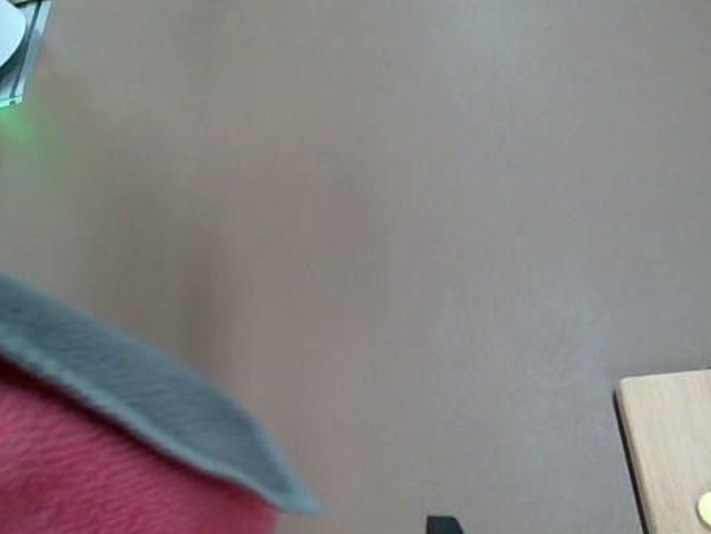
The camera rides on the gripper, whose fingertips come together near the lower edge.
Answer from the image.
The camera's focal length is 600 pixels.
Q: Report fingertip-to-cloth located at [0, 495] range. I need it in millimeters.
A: approximately 70 millimeters
